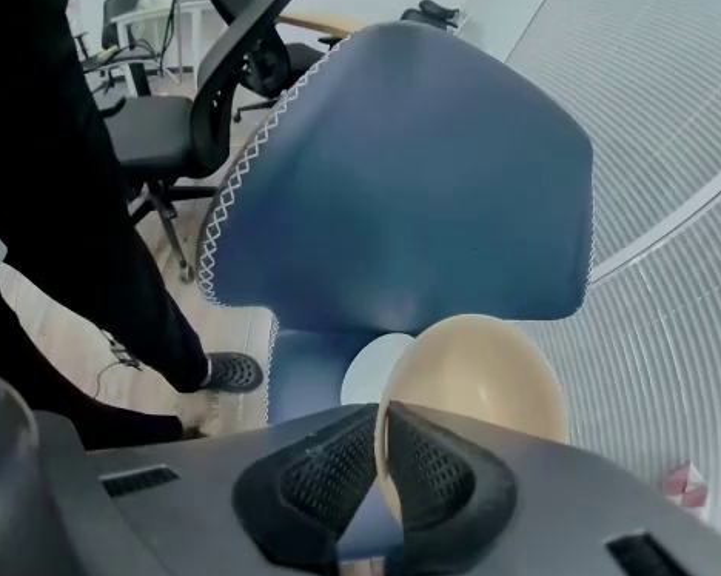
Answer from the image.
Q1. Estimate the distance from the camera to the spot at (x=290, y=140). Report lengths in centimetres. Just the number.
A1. 14.5

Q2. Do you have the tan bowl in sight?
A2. yes

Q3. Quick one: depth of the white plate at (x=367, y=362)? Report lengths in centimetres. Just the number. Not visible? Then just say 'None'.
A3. 38.7

